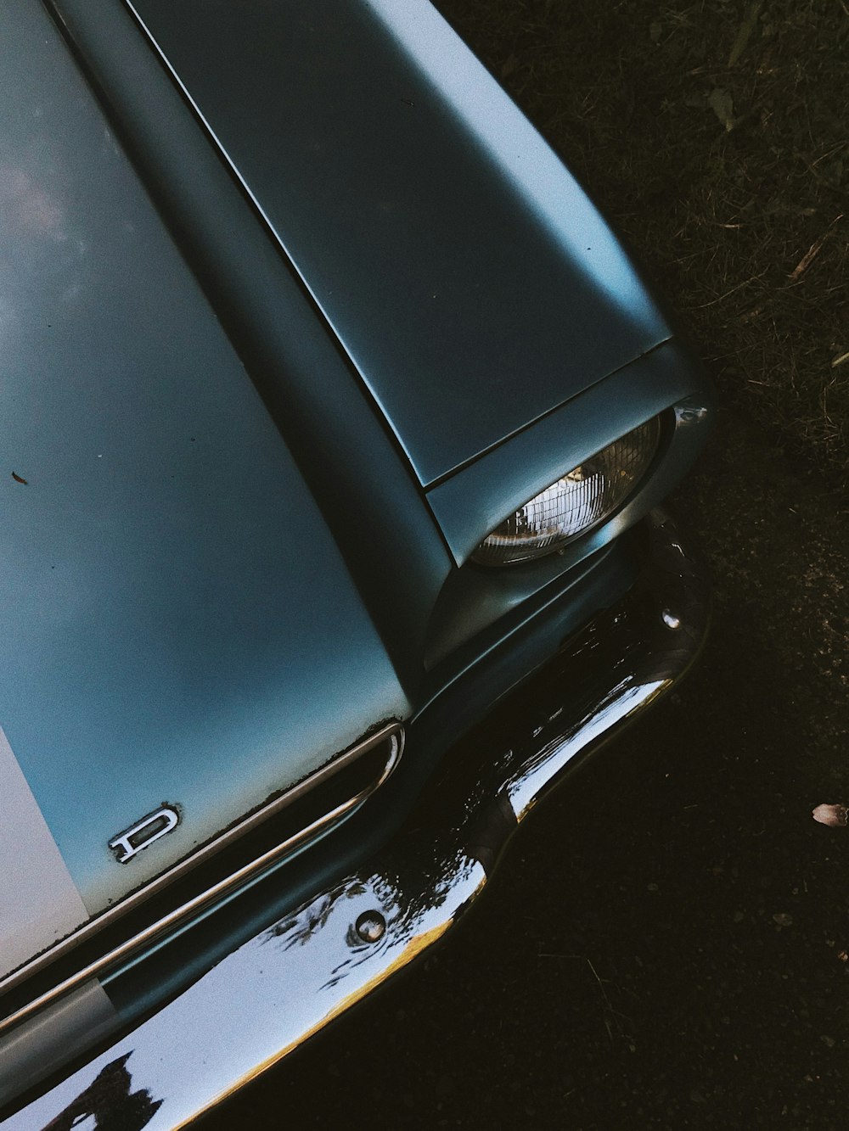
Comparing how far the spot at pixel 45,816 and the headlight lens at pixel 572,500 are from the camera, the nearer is the spot at pixel 45,816.
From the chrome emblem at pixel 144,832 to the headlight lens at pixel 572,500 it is 0.415 m.
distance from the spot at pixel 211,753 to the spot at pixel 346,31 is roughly 0.626 m
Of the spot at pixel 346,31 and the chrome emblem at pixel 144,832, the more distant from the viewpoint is the spot at pixel 346,31.
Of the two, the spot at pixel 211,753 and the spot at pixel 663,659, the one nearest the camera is the spot at pixel 211,753.
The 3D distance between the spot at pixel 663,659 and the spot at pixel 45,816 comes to 0.561 m.
